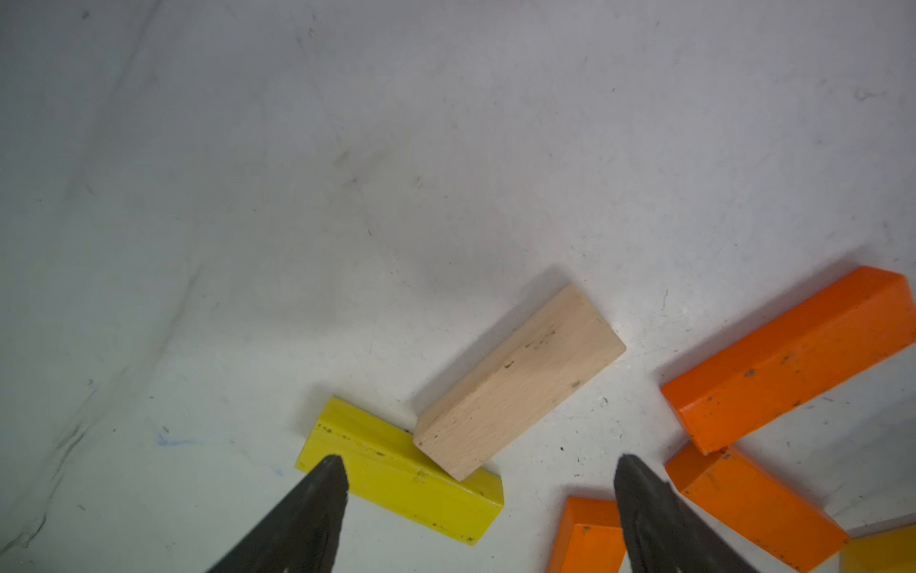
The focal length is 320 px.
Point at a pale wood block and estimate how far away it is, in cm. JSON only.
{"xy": [564, 344], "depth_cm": 11.9}
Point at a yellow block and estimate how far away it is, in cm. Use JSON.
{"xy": [396, 478], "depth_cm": 14.0}
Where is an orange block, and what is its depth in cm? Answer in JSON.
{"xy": [854, 323], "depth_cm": 11.7}
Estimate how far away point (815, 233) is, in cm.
12.0
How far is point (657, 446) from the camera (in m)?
0.152
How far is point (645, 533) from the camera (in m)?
0.077
